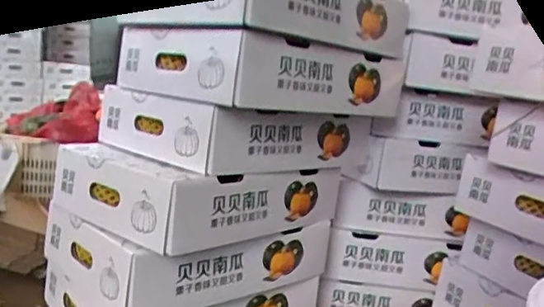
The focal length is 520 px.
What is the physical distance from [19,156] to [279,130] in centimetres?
122.3

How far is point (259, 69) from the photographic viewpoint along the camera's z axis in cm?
58.2

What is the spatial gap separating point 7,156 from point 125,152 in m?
1.078

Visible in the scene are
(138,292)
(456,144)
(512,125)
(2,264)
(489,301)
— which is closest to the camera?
(138,292)

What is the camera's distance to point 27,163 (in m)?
1.645

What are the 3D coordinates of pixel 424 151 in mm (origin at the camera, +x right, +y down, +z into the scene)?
(257, -3, 872)

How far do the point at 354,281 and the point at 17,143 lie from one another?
4.001ft

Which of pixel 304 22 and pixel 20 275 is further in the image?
pixel 20 275

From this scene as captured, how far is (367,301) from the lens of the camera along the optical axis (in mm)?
909

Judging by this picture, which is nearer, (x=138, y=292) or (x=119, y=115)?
(x=138, y=292)

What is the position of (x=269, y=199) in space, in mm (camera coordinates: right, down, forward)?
(-3, 61, 694)

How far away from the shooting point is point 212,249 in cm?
65.4

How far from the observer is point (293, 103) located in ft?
2.094

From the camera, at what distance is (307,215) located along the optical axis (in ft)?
2.535

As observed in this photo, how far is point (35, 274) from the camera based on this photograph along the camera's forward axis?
120.0cm

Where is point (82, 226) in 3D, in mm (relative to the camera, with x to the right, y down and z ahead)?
(-252, 97, 687)

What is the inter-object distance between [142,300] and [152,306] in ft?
0.057

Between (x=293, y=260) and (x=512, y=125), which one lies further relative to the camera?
(x=293, y=260)

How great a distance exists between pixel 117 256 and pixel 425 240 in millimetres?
538

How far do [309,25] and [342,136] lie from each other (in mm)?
220

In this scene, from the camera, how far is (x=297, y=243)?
0.764 metres

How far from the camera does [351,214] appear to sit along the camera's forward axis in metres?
0.874

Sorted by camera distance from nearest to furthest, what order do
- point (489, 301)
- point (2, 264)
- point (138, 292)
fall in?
point (138, 292) < point (489, 301) < point (2, 264)
